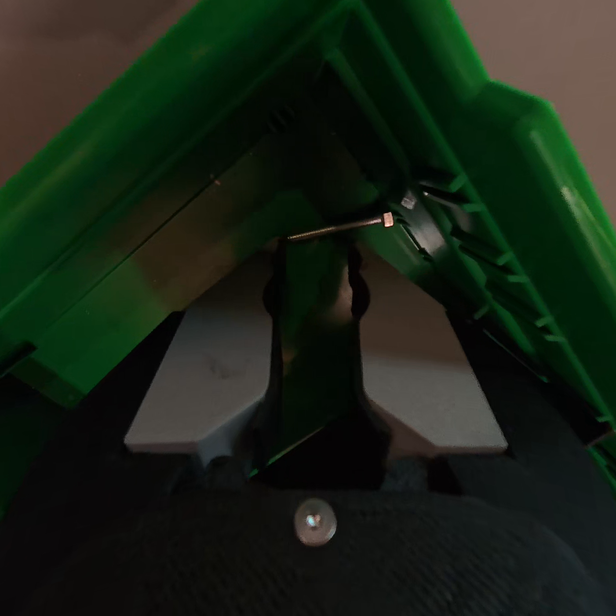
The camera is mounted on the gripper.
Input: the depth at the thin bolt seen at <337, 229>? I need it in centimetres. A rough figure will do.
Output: About 15 cm from the camera.
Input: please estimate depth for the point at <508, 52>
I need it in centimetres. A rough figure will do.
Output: Depth: 13 cm.
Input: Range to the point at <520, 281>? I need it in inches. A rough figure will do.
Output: Looks like 3 in.
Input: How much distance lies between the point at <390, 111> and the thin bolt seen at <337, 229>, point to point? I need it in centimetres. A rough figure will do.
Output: Just about 7 cm.
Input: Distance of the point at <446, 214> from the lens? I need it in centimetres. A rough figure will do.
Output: 10 cm or so.
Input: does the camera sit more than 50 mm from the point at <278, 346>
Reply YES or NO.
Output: YES
